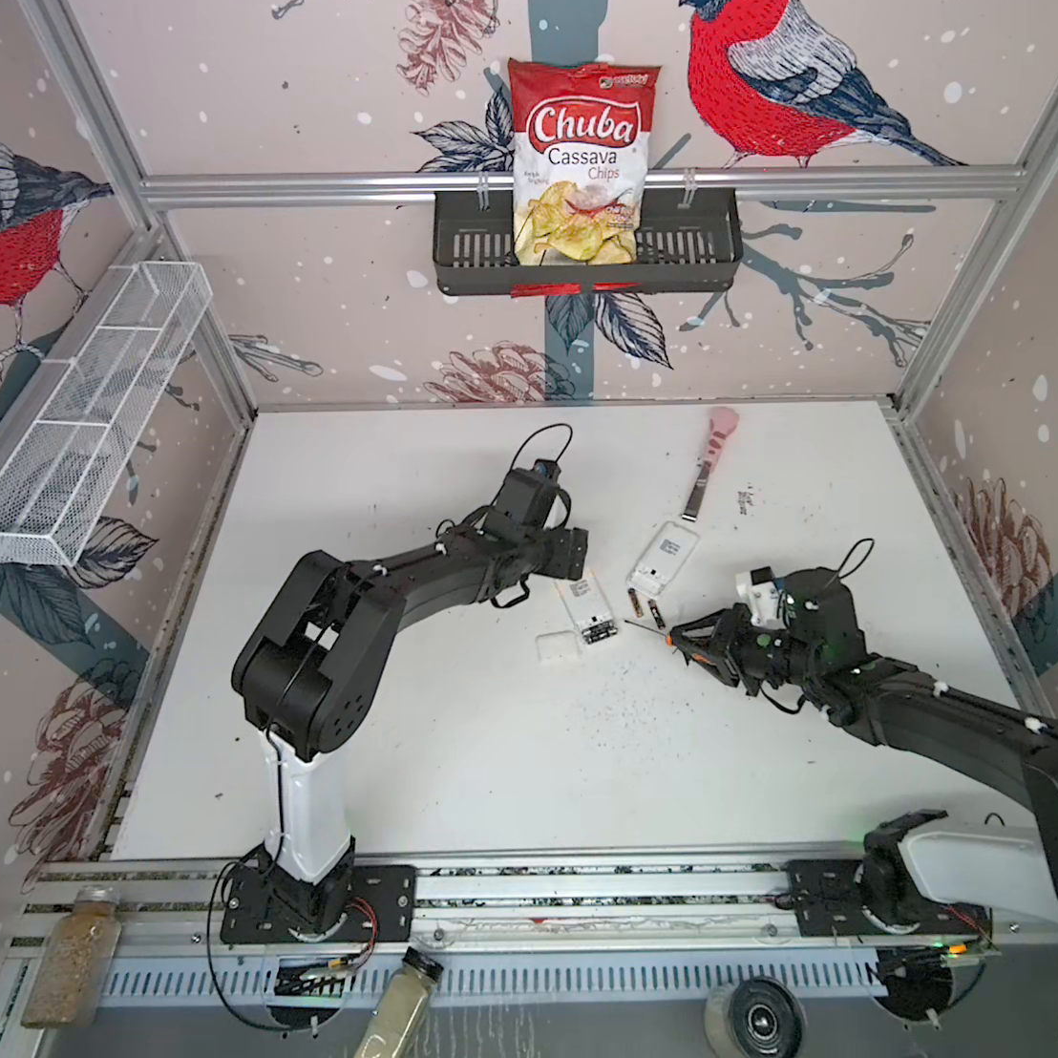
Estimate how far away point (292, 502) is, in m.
1.11
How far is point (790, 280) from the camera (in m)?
1.10
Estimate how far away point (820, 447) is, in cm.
119.7
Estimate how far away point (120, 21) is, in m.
0.81
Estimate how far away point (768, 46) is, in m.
0.85
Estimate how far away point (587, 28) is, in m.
0.84
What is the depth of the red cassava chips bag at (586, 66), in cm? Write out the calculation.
Real size ≈ 19.2 cm
Edges: (508, 60), (664, 72)
Size in pixels = √((664 - 508)² + (72 - 60)²) = 156 px
Focal length ≈ 690 px
Depth = focal length × real size / size in pixels = 690 × 19.2 / 156 = 84.9 cm
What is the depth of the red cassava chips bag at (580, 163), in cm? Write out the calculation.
Real size ≈ 17.1 cm
Edges: (512, 163), (648, 163)
Size in pixels = 648 - 512 = 136 px
Depth = focal length × real size / size in pixels = 690 × 17.1 / 136 = 86.8 cm
